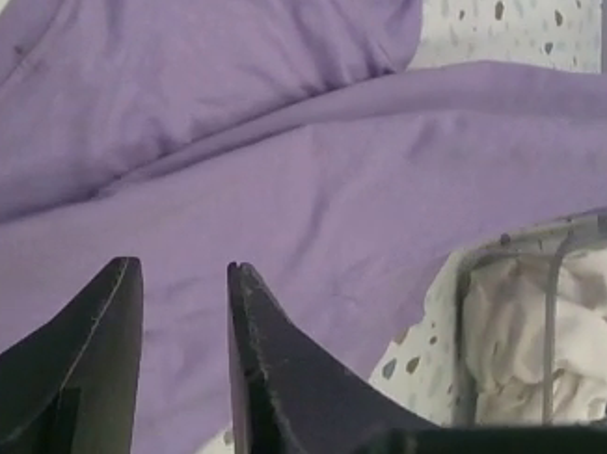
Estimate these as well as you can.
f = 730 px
How far do you reckon the surface at (421, 371) is from the surface at (602, 112), in inches? Tell me briefly. That's roughly 9.0 inches.
If I'm looking through this camera, how far away is the surface at (602, 112), in inches? Tell me briefly. Maybe 19.9 inches.
Give me the range from the camera to the surface at (200, 335). (in inches) Tell me briefly. The surface at (200, 335) sits about 15.4 inches away.
Q: distance between the surface at (45, 445) and the surface at (319, 45), in inches? Tell me briefly. ~15.7 inches
